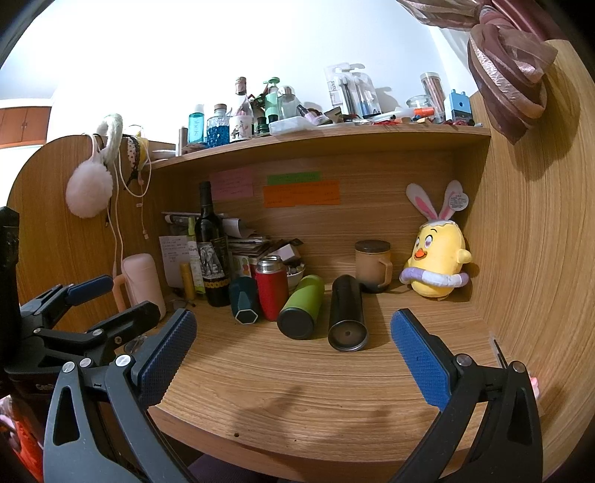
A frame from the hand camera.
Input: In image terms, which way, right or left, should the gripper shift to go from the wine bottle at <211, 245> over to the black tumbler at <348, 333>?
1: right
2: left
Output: 1
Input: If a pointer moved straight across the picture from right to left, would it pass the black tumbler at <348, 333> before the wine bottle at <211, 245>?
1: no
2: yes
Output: 2
